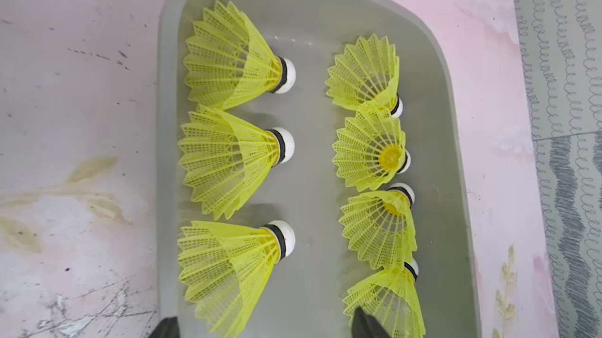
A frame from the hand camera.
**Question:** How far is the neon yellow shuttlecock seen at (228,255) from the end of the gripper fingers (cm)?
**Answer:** 7.3 centimeters

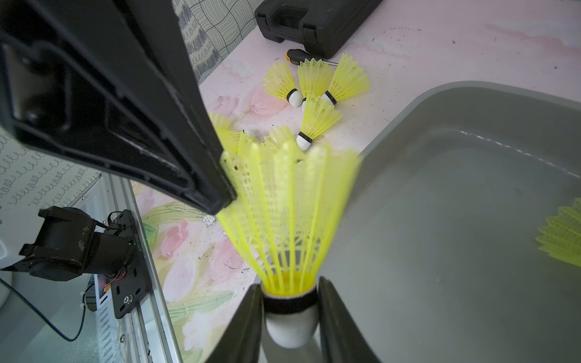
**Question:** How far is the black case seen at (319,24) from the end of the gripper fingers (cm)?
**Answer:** 40.7 centimeters

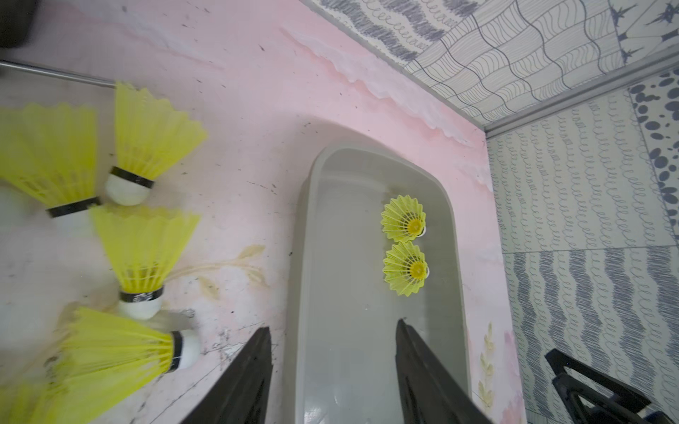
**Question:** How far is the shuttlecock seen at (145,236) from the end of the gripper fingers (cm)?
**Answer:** 15.2 centimeters

